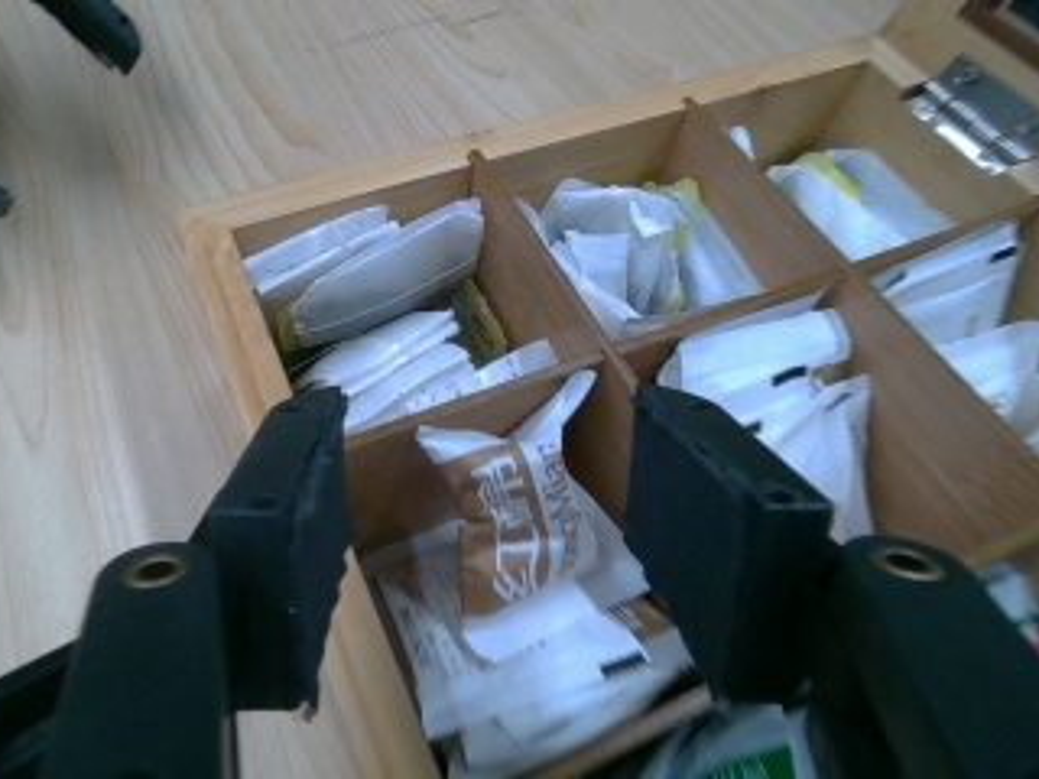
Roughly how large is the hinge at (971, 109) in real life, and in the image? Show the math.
True size ≈ 3.7 cm
Endpoints: (931, 81), (1034, 155)
Size in the image = √((1034 − 931)² + (155 − 81)²) = 127 px
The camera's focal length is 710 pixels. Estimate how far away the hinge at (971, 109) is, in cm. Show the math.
Depth = focal length × true size ÷ size in the image = 710 × 3.7 ÷ 127 = 20.7 cm
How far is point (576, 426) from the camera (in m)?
0.174
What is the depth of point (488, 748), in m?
0.127
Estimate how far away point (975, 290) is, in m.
0.190
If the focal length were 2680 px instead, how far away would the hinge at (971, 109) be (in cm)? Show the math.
Depth = focal length × true size ÷ size in the image = 2680 × 3.7 ÷ 127 = 78.1 cm
